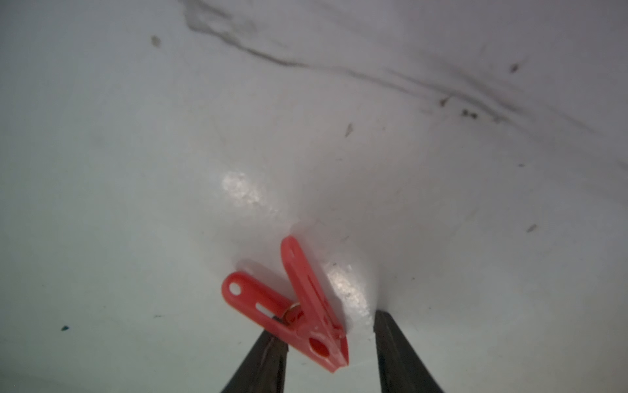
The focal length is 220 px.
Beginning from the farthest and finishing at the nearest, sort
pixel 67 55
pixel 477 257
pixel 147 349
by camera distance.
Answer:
pixel 147 349, pixel 477 257, pixel 67 55

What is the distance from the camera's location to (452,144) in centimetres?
6.5

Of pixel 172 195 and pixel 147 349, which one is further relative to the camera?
pixel 147 349

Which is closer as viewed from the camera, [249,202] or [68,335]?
[249,202]

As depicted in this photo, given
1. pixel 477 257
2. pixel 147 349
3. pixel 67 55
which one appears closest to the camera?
pixel 67 55

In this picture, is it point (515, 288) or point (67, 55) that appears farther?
point (515, 288)

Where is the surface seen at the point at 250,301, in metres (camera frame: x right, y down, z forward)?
(-0.027, 0.037, 0.083)

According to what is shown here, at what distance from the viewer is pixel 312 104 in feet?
0.202

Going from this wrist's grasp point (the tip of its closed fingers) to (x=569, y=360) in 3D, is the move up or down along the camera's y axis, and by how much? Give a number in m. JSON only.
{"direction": "down", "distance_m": 0.020}

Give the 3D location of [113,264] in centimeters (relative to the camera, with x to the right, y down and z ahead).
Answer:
(-7.9, 2.4, 8.3)

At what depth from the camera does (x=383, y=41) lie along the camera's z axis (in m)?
0.056

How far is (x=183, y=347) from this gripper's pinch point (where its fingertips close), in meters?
0.065

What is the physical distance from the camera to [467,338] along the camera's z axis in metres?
0.096

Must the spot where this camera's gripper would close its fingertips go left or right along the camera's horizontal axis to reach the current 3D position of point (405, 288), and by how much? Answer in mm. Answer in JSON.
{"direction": "right", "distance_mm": 32}

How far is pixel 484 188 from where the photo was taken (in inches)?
2.75

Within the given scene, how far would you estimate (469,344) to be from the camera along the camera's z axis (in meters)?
0.097

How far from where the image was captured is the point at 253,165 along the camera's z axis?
0.224 ft

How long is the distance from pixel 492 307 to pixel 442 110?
78 mm

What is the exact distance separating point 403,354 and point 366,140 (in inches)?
2.45

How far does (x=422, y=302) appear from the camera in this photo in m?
0.088

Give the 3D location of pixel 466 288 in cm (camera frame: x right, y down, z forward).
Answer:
(5.6, 3.3, 8.5)

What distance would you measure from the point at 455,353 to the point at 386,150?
95 mm

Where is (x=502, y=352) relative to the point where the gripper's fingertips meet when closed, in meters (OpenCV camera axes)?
(0.081, 0.015, 0.003)

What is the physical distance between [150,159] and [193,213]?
20 millimetres

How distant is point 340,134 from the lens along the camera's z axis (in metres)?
0.064

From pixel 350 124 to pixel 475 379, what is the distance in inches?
5.04

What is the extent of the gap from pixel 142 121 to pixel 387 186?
0.075 metres
